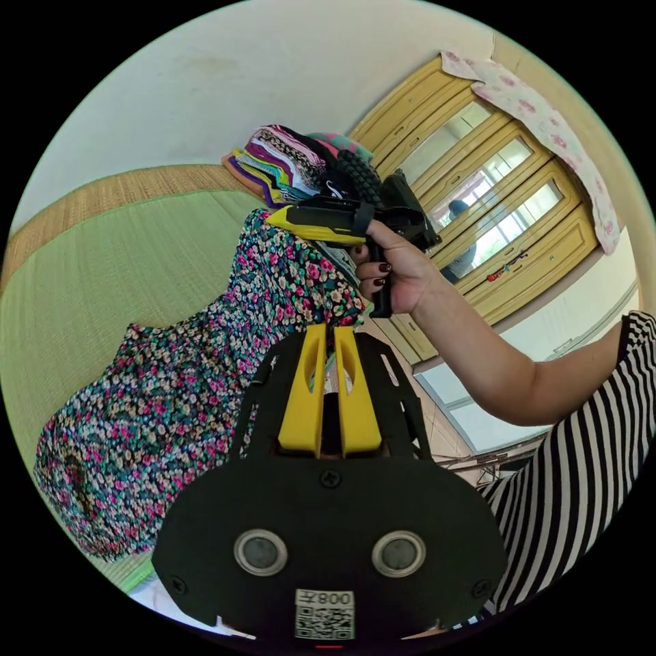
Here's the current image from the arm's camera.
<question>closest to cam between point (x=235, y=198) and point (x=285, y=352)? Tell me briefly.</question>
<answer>Out of point (x=235, y=198) and point (x=285, y=352), closest to the camera is point (x=285, y=352).</answer>
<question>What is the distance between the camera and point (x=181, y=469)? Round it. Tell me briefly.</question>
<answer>Looking through the camera, point (x=181, y=469) is about 7 in away.</answer>
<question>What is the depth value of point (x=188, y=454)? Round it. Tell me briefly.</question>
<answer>The distance from the camera to point (x=188, y=454) is 8 in.</answer>
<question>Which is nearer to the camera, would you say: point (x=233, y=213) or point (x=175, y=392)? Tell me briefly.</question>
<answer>Of point (x=233, y=213) and point (x=175, y=392), the lower depth value goes to point (x=175, y=392).</answer>
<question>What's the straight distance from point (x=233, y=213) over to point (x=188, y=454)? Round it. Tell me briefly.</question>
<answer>Point (x=233, y=213) and point (x=188, y=454) are 24 in apart.</answer>
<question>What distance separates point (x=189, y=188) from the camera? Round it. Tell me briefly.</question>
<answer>Measured from the camera, point (x=189, y=188) is 16 in away.</answer>
